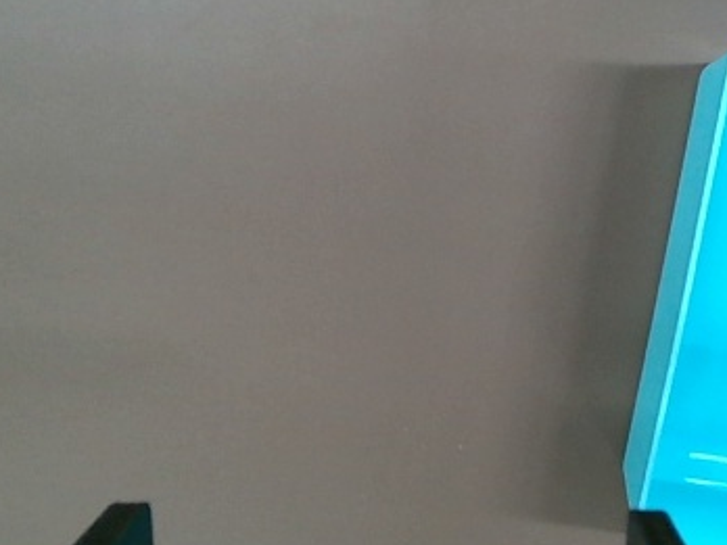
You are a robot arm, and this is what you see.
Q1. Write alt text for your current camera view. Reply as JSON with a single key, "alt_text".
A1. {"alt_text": "A mostly bare grey-brown surface with part of a bright blue bin at the right edge and dark gripper tips at the bottom."}

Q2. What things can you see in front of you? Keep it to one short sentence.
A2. I see a grey-brown surface, part of a bright blue bin and two dark gripper tips.

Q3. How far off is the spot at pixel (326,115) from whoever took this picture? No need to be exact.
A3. 56 cm.

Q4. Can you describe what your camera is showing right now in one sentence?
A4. My camera shows a mostly empty grey-brown surface, with a bright blue bin partly in view on the right casting a shadow and the dark tips of my gripper along the bottom edge.

